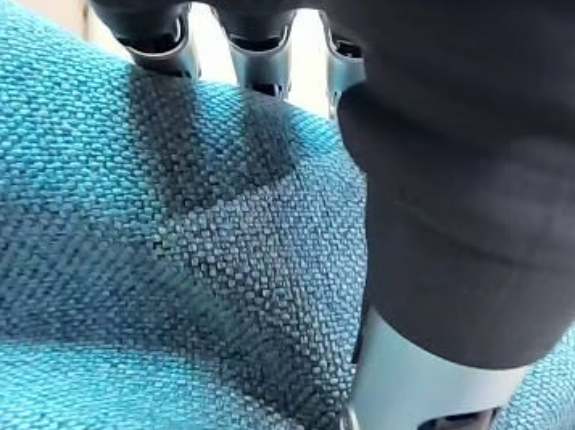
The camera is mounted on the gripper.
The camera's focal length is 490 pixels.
From this vantage point, how far off is pixel (453, 231), in mm? Digits only. Answer: 58
Straight-line distance, pixel (24, 282) to pixel (453, 231), in mm? Digits only. Answer: 87
Please determine how far apart pixel (498, 274) and pixel (490, 295) are. In mm, please. Digits only. Answer: 4
I'd like the distance from the camera to pixel (24, 282). In mm, please. Digits only. Answer: 106
Distance of pixel (70, 210) relative to pixel (345, 390), in mm? Digits only. Answer: 66
whats closer to the camera pixel (78, 63) or pixel (490, 295) Answer: pixel (490, 295)
Quick one: pixel (70, 210) nearer the lens than pixel (498, 274)? Answer: No
camera to pixel (345, 390) distance pls
In mm, please. Digits only. Answer: 103
